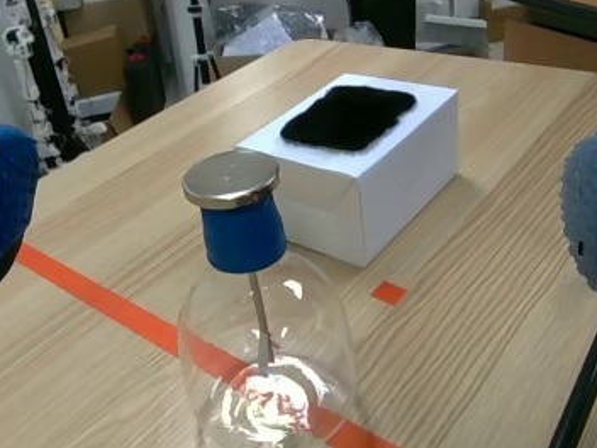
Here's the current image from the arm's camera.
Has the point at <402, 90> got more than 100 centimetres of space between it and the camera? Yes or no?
no

